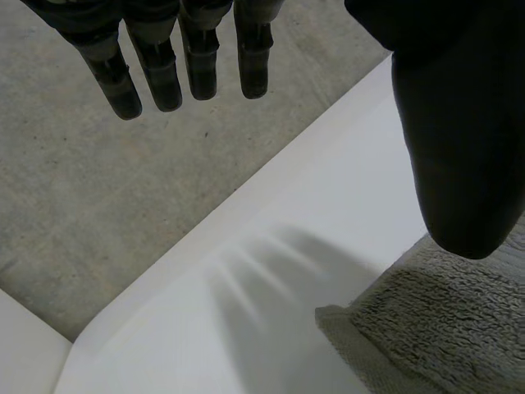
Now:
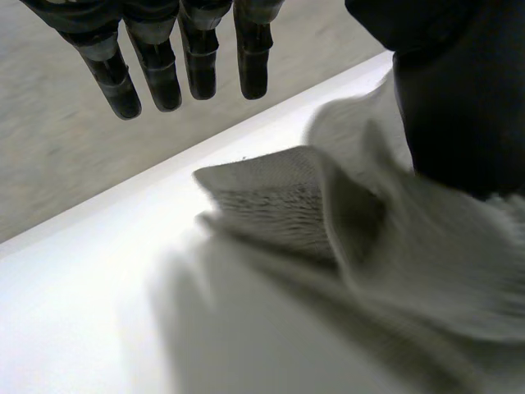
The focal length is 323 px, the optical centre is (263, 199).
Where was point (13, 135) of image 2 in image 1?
[169, 124]
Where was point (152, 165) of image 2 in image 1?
[302, 130]
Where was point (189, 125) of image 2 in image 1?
[330, 76]
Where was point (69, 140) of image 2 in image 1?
[219, 119]
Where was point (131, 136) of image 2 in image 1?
[276, 102]
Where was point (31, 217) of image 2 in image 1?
[199, 210]
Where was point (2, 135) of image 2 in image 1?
[159, 127]
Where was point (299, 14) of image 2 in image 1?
out of view
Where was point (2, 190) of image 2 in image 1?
[169, 186]
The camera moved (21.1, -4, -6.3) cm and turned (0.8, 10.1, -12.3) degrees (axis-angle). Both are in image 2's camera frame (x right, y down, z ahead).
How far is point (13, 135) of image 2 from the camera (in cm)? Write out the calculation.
In image 1: (169, 124)
Lens distortion: small
Without the rotation = (169, 124) rotated by (-0.8, -10.1, 12.3) degrees = (124, 98)
Shift in x = 124 - 13 = 111 px
Pixels from centre = 124 - 263 = -139 px
Depth = (focal length * move right - pixels from centre * move ahead) / shift = (323 * 21.1 - (-139) * (-6.3)) / 111 = (6815.3 - 875.7) / 111 = 5939.6 / 111 = 53.5 cm
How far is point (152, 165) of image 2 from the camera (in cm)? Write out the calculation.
In image 1: (302, 130)
Lens distortion: small
Without the rotation = (302, 130) rotated by (-0.8, -10.1, 12.3) degrees = (258, 139)
Shift in x = 258 - 152 = 106 px
Pixels from centre = 258 - 263 = -5 px
Depth = (focal length * move right - pixels from centre * move ahead) / shift = (323 * 21.1 - (-5) * (-6.3)) / 106 = (6815.3 - 31.5) / 106 = 6783.8 / 106 = 64.0 cm
